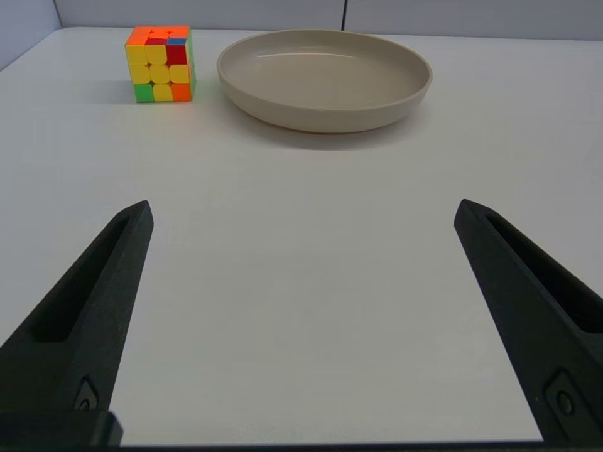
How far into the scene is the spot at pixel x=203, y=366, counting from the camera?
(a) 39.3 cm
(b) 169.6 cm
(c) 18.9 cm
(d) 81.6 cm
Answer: c
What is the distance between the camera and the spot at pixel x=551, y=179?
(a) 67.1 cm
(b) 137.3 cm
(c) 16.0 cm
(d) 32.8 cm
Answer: d
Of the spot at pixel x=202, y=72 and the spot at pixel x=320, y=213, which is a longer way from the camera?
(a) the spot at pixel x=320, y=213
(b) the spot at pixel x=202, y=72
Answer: b
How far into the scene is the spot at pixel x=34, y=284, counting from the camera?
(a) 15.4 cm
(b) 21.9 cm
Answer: b
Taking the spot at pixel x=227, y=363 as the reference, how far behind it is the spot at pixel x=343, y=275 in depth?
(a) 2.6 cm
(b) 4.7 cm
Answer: b
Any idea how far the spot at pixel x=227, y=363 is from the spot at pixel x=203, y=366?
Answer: 1.1 cm
